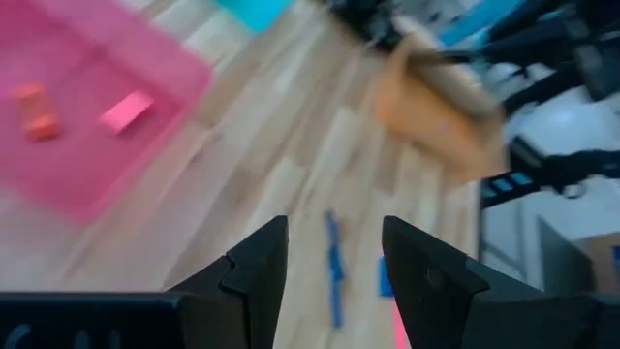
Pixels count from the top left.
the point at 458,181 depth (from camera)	57.7 centimeters.
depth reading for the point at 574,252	243.6 centimeters.
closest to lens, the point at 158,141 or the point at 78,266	The point at 78,266.
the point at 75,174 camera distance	28.3 centimeters.
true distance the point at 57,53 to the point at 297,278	34.2 centimeters.
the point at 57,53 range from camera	31.5 centimeters.
